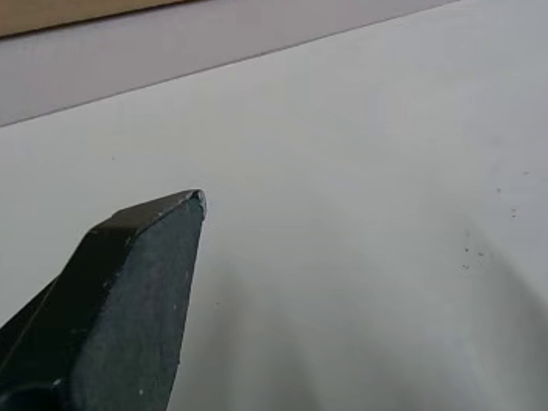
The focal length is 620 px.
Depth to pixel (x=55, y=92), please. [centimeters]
I'd estimate 22 cm.
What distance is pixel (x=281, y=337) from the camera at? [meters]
0.14 m.
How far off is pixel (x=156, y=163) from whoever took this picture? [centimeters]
Pixel (x=156, y=163) sits about 19 cm away.
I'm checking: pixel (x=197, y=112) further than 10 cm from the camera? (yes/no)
yes
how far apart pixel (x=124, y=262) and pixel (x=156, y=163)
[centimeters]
approx 11 cm
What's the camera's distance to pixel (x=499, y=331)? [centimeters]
It's roughly 14 cm from the lens.
